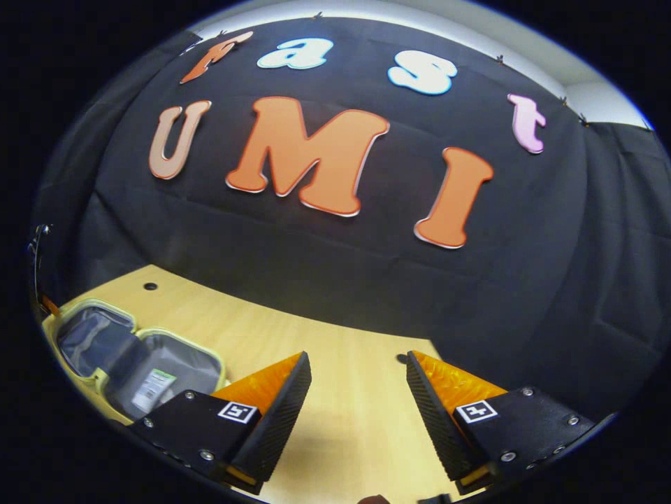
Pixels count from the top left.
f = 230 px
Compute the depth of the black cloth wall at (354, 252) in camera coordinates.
The depth is 56.6 cm.
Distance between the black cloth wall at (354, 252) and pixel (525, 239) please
54.8 cm
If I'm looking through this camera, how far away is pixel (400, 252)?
Roughly 55.8 cm.
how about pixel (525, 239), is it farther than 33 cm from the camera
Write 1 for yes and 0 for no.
1
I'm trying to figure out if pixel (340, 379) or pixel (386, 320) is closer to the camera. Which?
Pixel (340, 379) sits closer.
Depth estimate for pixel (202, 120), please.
It's 46.3 cm away.
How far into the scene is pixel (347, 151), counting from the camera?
I'd estimate 48.1 cm.
